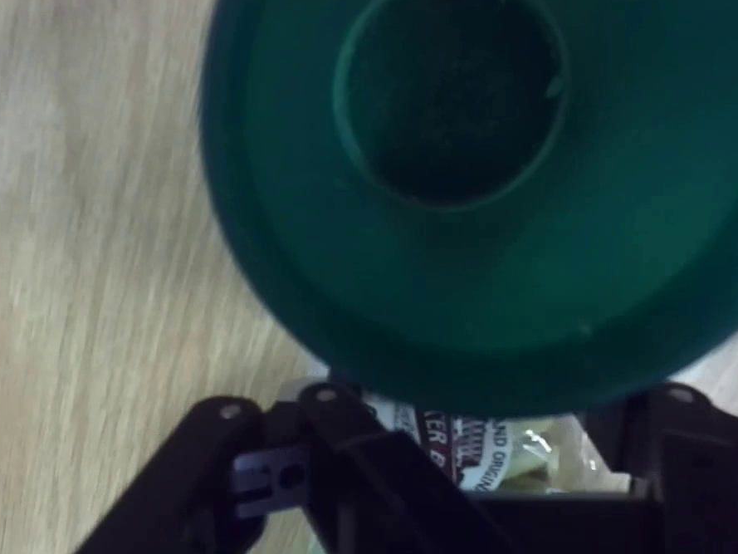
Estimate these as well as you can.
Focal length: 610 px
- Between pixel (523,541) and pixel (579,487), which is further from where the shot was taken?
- Pixel (579,487) is deeper.
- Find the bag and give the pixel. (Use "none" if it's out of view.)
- (492,452)
